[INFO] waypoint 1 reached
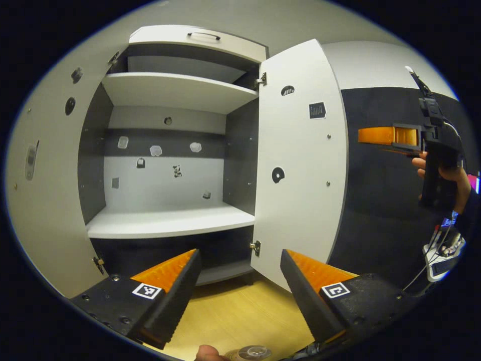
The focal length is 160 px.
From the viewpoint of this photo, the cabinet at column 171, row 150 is 56.9 centimeters away.
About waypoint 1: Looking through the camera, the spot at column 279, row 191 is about 35.7 centimeters away.
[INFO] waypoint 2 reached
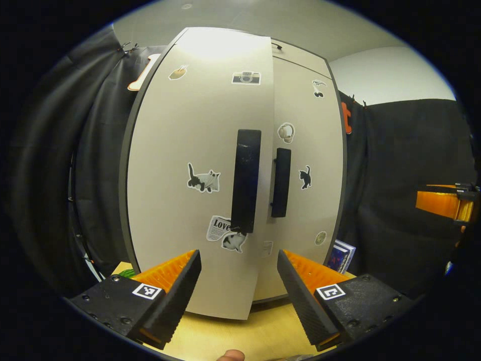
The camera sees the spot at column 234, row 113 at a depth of 23.7 centimeters.
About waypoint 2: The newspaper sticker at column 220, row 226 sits 24.5 centimeters from the camera.
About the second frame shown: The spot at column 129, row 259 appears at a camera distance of 24.4 centimeters.
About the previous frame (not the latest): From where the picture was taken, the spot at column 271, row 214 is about 37.7 centimeters away.
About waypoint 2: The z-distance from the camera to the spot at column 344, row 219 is 72.6 centimeters.
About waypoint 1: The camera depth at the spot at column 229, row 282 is 46.2 centimeters.
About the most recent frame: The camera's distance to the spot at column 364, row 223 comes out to 69.7 centimeters.
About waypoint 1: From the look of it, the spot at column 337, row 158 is 23.9 centimeters from the camera.
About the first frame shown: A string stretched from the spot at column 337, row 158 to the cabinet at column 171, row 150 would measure 55.3 centimeters.
